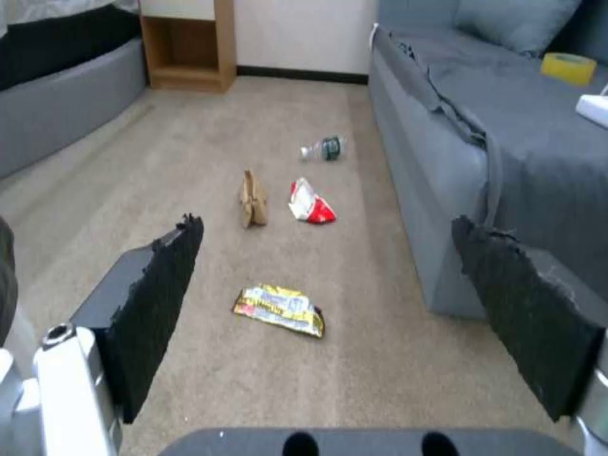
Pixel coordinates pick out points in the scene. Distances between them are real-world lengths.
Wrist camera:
**Question:** Measure pixel <462, 158> to pixel <208, 94>, straight line.
**Answer:** Estimated: 144.5 centimeters.

**Question:** Which has the lower depth value, pixel <208, 94> or pixel <242, 137>?
**Answer:** It looks like pixel <242, 137> is nearer.

**Question:** Based on this photo, what's the distance between pixel <242, 137> and pixel <428, 403>?
**Answer:** 103.2 centimeters or so.

